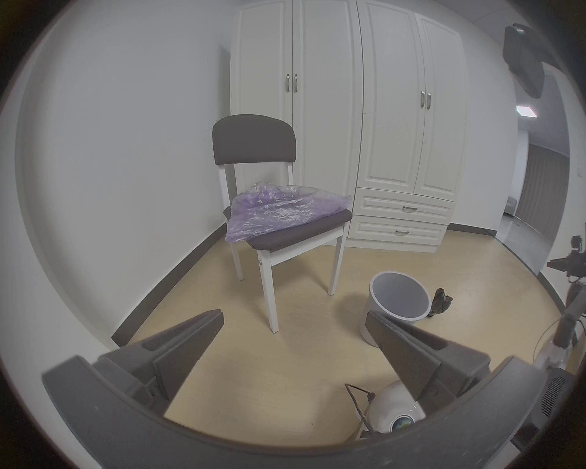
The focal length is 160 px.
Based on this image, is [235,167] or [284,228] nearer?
[284,228]

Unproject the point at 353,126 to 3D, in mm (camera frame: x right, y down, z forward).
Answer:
(340, -611, 751)

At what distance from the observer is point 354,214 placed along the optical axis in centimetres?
100.8

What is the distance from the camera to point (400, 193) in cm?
87.1

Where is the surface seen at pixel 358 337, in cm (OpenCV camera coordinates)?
(26.6, 41.5, 54.6)

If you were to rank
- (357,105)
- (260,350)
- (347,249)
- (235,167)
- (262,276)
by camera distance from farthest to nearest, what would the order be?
1. (347,249)
2. (235,167)
3. (357,105)
4. (260,350)
5. (262,276)

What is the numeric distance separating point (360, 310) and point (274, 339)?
1.338 ft

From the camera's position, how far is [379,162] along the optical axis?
819 mm

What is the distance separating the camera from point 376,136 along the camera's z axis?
75.2 cm

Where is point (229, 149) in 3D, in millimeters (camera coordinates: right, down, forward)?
(-242, -328, 538)

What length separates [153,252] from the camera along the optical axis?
63.3cm

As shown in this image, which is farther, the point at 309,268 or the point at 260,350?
the point at 309,268

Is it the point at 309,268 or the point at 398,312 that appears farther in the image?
the point at 309,268

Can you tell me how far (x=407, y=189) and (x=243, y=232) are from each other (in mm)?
1028

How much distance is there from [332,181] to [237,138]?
1.964 ft

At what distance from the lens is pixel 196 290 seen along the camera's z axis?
2.474 ft

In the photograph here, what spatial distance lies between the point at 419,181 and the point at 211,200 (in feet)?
4.734

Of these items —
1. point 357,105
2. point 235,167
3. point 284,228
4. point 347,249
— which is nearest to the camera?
point 284,228

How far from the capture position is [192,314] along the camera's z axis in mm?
624

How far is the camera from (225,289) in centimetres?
77.9

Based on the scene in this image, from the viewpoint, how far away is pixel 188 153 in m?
0.788

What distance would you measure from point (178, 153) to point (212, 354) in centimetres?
100.5

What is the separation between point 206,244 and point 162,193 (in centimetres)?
50.1
